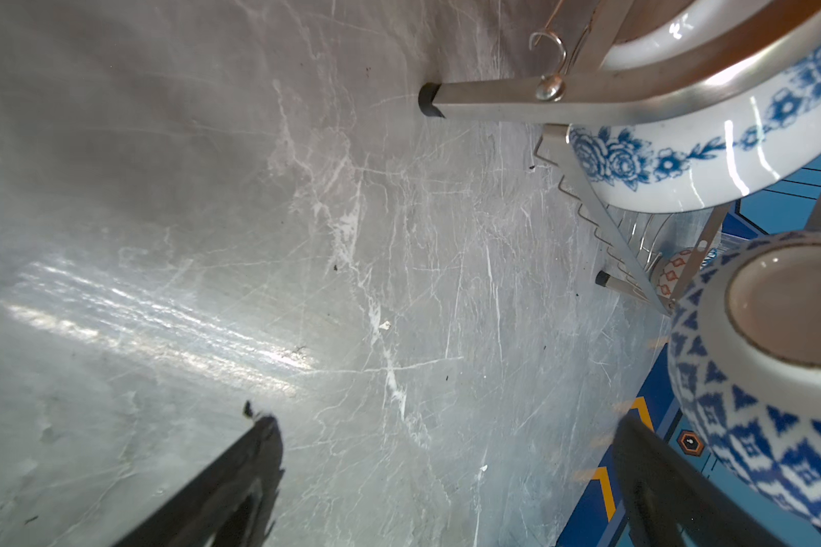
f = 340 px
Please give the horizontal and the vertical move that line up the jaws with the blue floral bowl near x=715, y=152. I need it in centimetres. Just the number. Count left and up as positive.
-9.8, 5.9

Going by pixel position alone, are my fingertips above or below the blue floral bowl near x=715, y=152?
below

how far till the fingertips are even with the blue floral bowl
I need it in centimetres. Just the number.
6.3

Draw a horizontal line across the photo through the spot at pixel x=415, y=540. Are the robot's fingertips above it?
yes

